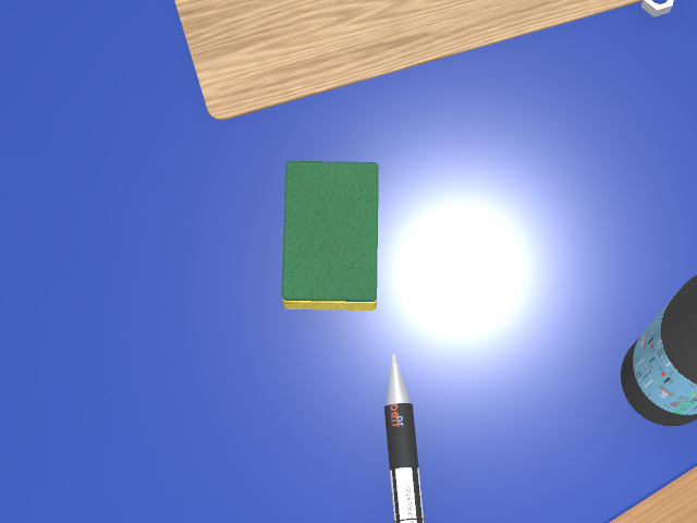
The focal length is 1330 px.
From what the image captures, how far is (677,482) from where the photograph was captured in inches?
59.17

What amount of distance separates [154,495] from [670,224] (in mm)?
364

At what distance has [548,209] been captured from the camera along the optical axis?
851mm

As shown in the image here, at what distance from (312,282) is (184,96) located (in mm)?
162

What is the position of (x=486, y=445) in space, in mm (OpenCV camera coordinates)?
(84, 111, 808)

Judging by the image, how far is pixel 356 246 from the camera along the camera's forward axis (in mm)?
816

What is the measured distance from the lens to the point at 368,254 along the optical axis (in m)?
0.814

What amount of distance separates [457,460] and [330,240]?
0.154 meters

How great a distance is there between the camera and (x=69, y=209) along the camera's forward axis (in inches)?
33.63

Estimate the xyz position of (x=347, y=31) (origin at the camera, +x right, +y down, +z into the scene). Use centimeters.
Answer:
(0.0, -15.3, 88.6)

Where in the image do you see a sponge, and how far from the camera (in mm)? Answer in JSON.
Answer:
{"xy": [330, 235], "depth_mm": 818}

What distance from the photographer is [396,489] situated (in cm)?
78.6

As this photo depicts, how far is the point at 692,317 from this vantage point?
2.192ft

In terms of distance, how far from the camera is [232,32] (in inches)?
34.89
